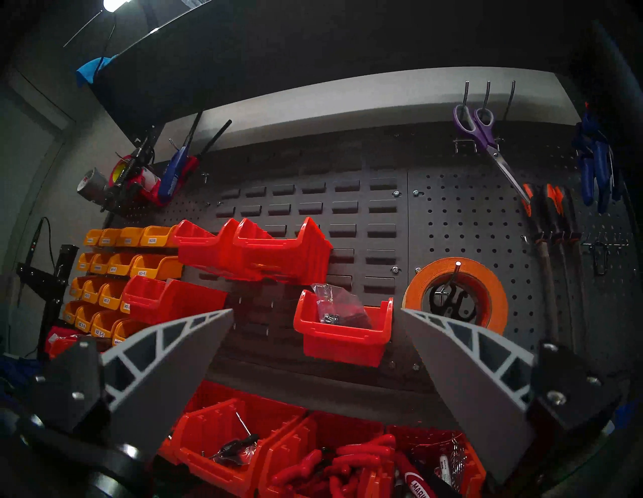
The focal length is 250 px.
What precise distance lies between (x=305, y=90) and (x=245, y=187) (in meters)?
0.503

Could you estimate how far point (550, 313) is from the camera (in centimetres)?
29.6

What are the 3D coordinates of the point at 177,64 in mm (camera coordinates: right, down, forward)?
(-396, -517, 594)

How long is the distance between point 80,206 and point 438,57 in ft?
5.947

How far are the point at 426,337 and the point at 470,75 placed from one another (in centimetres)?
90.0

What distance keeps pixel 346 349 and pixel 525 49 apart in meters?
0.755

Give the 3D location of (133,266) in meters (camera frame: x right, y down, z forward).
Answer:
(-0.409, 0.045, 0.502)

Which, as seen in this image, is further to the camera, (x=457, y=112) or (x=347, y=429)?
(x=457, y=112)

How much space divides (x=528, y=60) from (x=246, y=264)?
2.588 feet

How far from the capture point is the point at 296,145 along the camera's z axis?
1.913ft

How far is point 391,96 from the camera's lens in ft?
2.297

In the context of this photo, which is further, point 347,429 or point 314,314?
point 347,429

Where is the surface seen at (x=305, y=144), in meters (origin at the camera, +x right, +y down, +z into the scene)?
(-0.030, -0.245, 0.576)

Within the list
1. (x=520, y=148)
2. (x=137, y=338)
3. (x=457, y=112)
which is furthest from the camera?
(x=520, y=148)

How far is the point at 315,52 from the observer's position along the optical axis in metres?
0.551

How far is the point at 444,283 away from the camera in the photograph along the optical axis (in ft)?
1.020

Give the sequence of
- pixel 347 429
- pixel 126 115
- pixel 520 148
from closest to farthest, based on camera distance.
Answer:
pixel 347 429 < pixel 520 148 < pixel 126 115

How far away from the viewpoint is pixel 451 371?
7.5cm

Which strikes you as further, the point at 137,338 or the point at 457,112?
the point at 457,112

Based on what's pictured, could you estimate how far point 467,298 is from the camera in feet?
1.173

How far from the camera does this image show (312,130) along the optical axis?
746 millimetres

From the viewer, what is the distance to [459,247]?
0.393 m

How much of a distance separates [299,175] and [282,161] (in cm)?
6.6
